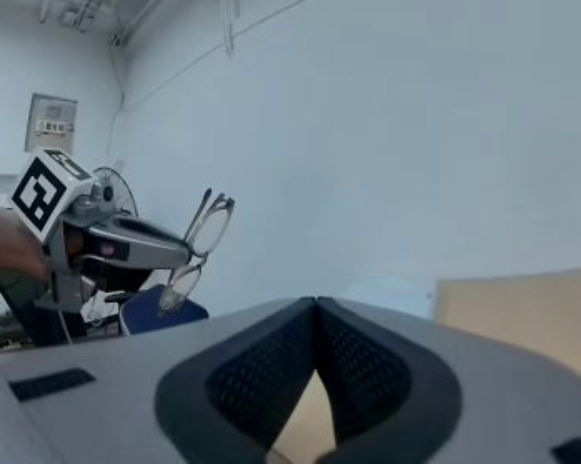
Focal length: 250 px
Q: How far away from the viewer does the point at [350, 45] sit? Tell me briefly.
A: The camera depth at the point at [350, 45] is 0.86 m.
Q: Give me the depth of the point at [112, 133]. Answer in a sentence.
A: Seen from the camera, the point at [112, 133] lies at a depth of 2.23 m.
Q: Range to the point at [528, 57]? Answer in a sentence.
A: Looking through the camera, the point at [528, 57] is about 0.49 m away.
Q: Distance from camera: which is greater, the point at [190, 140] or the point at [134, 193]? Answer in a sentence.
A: Between the point at [190, 140] and the point at [134, 193], the object deeper in the scene is the point at [134, 193].
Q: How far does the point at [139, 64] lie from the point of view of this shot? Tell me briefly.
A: The point at [139, 64] sits 2.00 m from the camera.
